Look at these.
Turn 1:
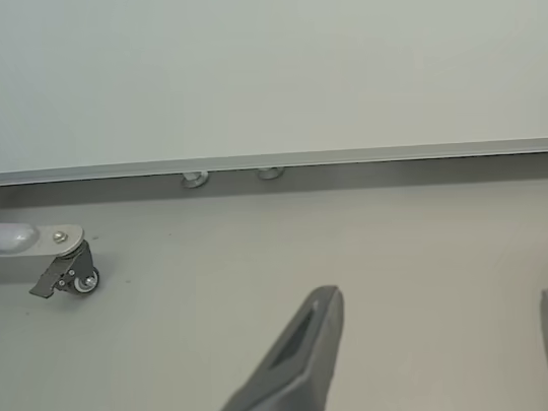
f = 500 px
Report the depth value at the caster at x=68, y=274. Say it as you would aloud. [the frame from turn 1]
Twenty-five inches
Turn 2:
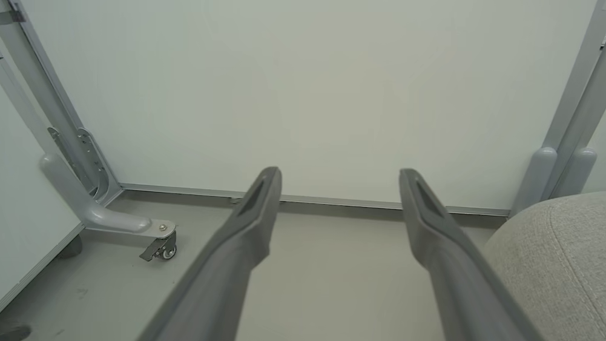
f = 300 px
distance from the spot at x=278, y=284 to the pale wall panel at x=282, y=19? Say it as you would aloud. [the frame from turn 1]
Eleven inches
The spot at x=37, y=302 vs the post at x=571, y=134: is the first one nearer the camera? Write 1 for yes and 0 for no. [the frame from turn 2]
0
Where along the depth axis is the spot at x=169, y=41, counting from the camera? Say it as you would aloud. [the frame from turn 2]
Twenty inches
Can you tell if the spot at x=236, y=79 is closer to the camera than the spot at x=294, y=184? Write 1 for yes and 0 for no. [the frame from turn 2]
1
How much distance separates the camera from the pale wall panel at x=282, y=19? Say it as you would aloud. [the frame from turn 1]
Twenty-one inches
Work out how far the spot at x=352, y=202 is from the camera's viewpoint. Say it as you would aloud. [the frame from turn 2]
Twenty-six inches
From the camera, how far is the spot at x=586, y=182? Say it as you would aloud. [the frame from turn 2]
Nineteen inches
